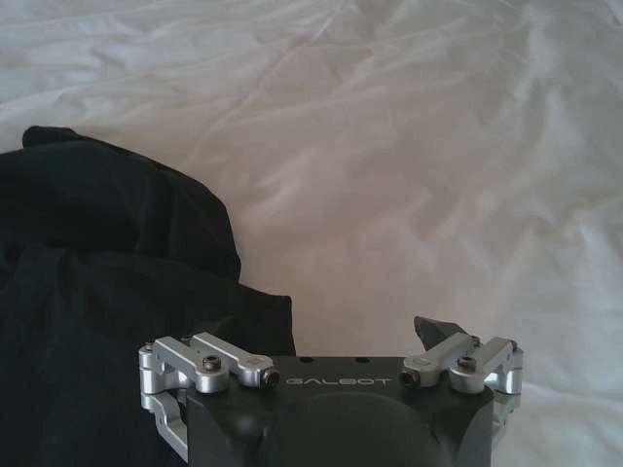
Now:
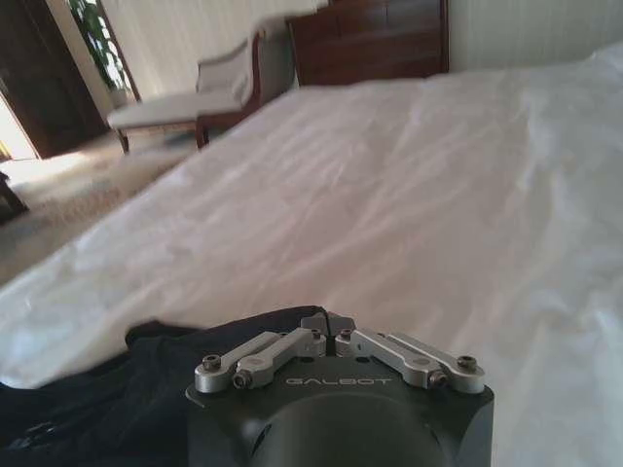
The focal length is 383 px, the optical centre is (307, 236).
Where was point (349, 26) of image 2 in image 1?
out of view
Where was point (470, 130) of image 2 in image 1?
[472, 26]
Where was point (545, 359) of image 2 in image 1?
[528, 263]
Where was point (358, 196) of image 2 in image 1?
[345, 57]
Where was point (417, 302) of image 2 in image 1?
[403, 181]
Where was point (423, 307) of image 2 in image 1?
[409, 188]
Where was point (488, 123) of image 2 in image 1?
[491, 24]
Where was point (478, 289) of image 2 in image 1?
[468, 183]
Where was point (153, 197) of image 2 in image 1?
out of view
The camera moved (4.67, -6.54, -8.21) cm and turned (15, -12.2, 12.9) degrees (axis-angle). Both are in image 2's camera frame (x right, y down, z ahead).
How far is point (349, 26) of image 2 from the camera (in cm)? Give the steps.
Same point in image 1: out of view, so can't triangulate
Depth by eye ≈ 273.0 cm
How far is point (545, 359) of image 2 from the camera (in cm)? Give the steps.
Same point in image 1: (528, 263)
Lens distortion: small
Corrected for the turn = (528, 263) rotated by (-15, 12.2, -12.9) degrees = (680, 308)
Shift in x = 680 - 545 = 135 px
Pixels from centre = 680 - 307 = 373 px
Depth = (focal length × move right - pixels from centre × move ahead) / shift = (383 × 4.67 - 373 × (-8.21)) / 135 = (1788.61 - (-3062.33)) / 135 = 4850.94 / 135 = 35.9 cm
